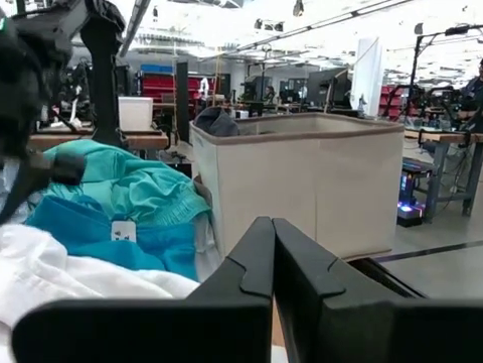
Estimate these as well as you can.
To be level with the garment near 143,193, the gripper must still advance 0.361 m.
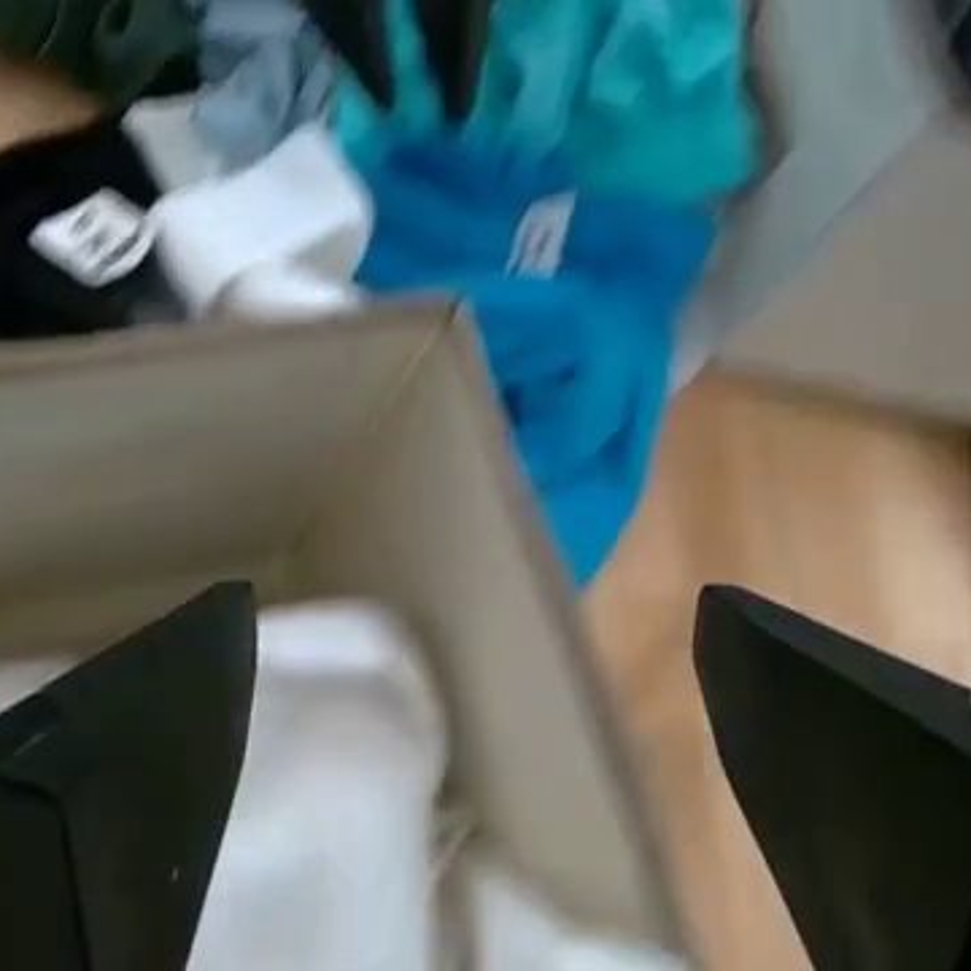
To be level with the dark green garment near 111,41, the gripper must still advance 0.375 m.
